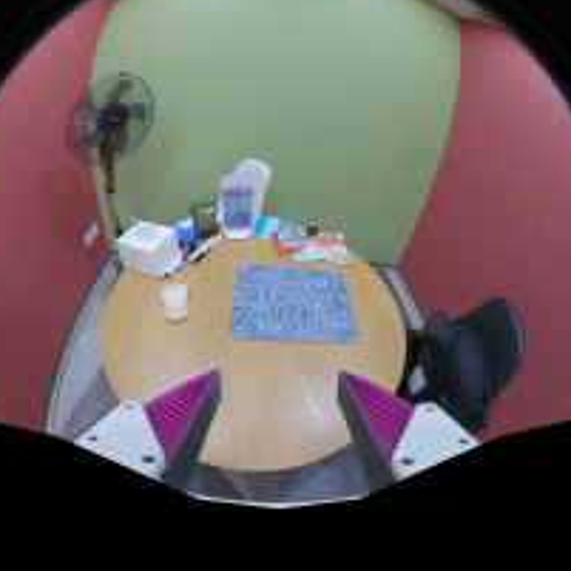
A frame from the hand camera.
Operator: Estimate the distance that separates the surface at (345, 223) and the surface at (319, 237). Report lengths in cm.
Robot: That's roughly 96.7 centimetres.
Operator: Locate the round wooden table and estimate the distance from the camera (cm).
Robot: (217, 350), 49.3 centimetres
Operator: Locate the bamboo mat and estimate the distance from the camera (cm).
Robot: I can't answer that: there isn't a bamboo mat in the photo.
Operator: Where in the image can you see the blue patterned mat?
Robot: (299, 308)
Operator: Do you have the green wall in sight? True or false?
Robot: true
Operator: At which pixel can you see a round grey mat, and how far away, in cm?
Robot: I'd need a view that shows the round grey mat, and this one doesn't.
Operator: Determine the distance from the surface at (271, 367) to the pedestal fan seen at (109, 120). Report lengths in cm.
Robot: Best guess: 108.8 centimetres.
